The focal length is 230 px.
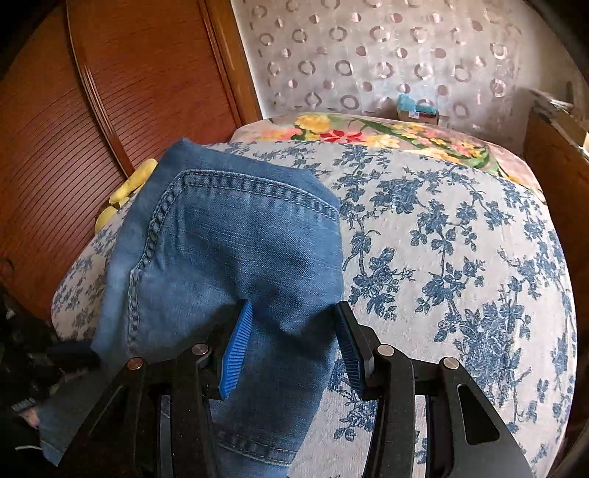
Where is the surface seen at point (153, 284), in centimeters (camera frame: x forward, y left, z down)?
(10.8, 7.8, 1.9)

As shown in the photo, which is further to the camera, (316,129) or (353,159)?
(316,129)

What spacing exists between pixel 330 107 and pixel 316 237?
194.8 centimetres

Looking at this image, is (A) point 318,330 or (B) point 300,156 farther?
(B) point 300,156

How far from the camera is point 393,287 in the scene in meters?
0.15

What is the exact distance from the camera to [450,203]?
19.3 centimetres

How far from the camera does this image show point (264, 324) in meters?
0.11

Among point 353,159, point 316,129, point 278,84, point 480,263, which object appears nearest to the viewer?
point 480,263

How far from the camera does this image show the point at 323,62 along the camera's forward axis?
131.9 cm

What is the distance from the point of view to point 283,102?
1.72 m

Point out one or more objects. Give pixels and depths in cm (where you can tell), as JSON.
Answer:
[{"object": "bed", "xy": [460, 257], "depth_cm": 15.3}, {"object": "wooden sliding door", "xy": [92, 129]}]

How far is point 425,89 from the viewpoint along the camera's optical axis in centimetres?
117.9

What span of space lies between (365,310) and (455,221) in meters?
0.13

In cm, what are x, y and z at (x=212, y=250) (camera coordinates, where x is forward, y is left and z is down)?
(11.1, 4.1, 0.0)

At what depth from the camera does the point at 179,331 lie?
0.333 ft

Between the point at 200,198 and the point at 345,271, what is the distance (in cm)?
11.8

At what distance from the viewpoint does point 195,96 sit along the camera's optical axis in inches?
28.02

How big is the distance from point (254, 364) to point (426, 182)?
248mm
